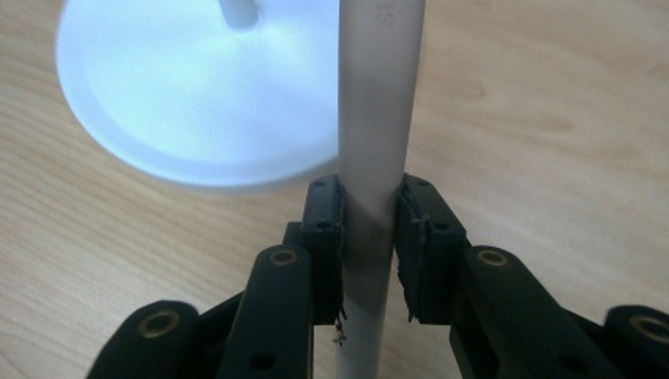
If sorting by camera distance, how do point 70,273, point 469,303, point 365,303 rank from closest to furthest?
point 469,303, point 365,303, point 70,273

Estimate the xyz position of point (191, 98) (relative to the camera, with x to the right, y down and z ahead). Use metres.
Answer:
(-0.077, -0.049, 0.185)

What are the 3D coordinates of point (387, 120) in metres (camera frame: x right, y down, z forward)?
(0.012, -0.015, 0.078)

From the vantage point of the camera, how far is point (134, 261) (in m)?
0.167

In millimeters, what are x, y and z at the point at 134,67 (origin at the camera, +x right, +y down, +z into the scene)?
(-111, -68, 191)

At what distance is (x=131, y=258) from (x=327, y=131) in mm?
115

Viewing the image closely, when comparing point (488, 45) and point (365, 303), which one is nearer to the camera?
point (365, 303)

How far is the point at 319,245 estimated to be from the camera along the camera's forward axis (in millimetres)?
76

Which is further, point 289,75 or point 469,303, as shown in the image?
point 289,75

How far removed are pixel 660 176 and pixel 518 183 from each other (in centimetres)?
7.7

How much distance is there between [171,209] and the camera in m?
0.175

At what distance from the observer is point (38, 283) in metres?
0.163

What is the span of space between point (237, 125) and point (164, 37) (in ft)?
0.245

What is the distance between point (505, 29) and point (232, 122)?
175mm

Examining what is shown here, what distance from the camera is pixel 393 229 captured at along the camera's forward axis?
9.5cm

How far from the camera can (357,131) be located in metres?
0.080

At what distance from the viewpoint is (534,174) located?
0.182 metres

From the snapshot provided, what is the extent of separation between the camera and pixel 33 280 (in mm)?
163

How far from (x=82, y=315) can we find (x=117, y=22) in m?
0.161

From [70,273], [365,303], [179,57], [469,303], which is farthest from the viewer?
[179,57]

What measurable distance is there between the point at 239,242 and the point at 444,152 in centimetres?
11.7

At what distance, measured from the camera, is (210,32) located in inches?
7.84

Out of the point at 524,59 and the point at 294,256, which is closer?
the point at 294,256
